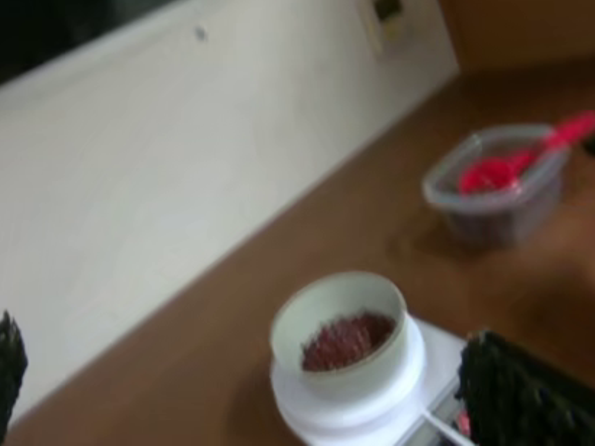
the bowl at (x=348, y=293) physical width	118 mm
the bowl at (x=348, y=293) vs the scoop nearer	The bowl
